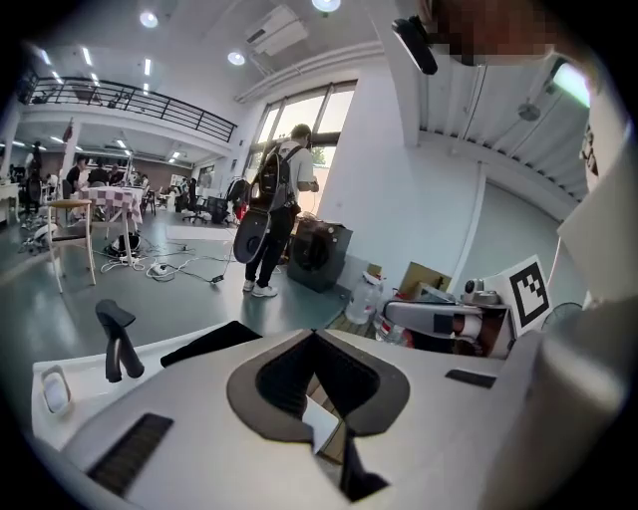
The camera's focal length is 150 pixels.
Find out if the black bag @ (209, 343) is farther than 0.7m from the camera No
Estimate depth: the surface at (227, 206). 4.28m
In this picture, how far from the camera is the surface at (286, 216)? 1.20m
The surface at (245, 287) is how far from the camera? 1.41m
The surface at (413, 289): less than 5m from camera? Yes
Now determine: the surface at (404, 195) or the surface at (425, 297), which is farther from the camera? The surface at (404, 195)
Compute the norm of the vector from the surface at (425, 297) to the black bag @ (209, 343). 1.80m
